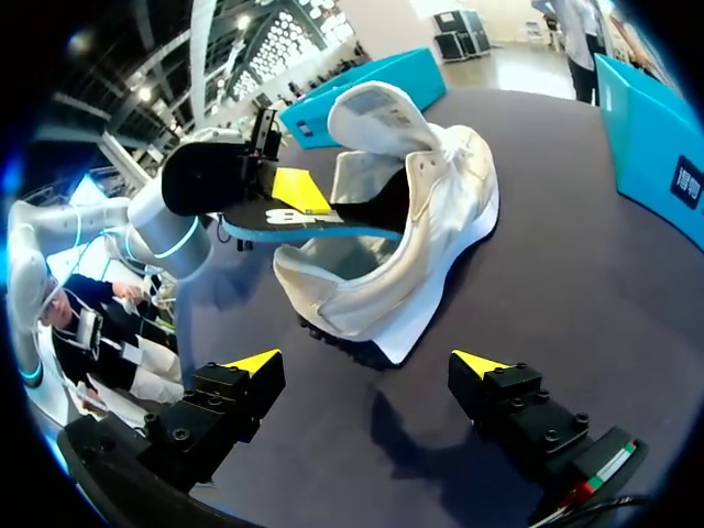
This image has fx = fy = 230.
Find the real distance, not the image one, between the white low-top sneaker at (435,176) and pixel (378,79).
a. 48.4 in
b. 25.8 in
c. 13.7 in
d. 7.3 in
c
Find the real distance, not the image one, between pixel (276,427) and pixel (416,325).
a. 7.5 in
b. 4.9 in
a
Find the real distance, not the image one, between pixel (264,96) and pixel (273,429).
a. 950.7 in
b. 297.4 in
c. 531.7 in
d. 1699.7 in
b
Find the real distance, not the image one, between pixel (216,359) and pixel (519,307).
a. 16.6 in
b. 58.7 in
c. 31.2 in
a
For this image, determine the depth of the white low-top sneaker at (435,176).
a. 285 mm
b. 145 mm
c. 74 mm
b
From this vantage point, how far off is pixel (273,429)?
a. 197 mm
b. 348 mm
a
